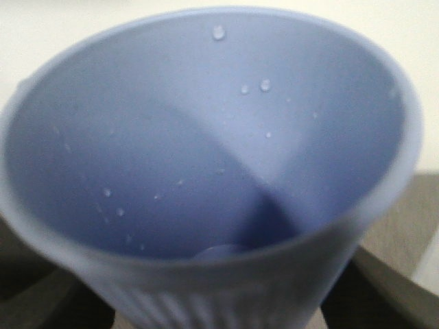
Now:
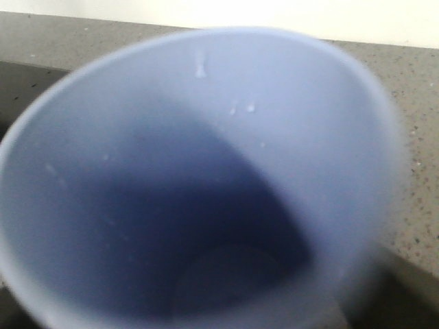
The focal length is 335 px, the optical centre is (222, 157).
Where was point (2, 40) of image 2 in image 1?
out of view
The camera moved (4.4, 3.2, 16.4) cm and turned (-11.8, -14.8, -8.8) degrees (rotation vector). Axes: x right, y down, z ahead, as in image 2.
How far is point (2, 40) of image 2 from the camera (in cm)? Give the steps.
In image 1: out of view, so can't triangulate
Depth ≈ 36.5 cm
